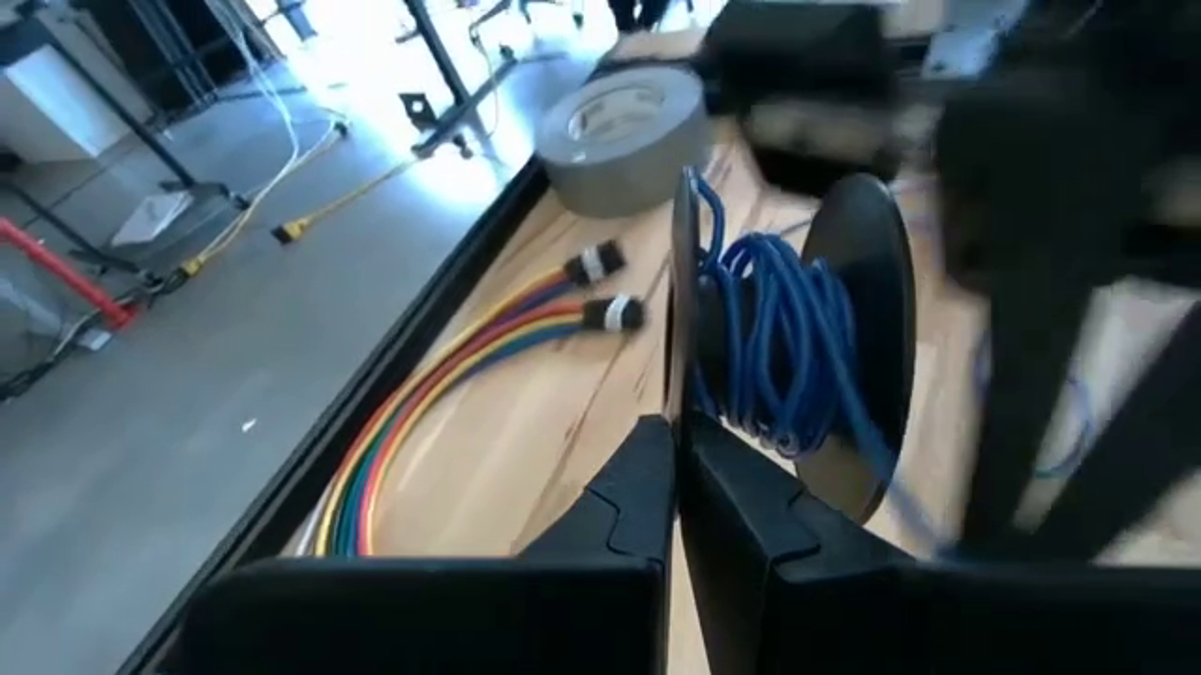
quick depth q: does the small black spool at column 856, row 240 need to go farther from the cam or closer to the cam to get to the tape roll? farther
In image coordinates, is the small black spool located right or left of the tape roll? right
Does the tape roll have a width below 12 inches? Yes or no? Yes.
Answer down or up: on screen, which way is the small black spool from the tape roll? down
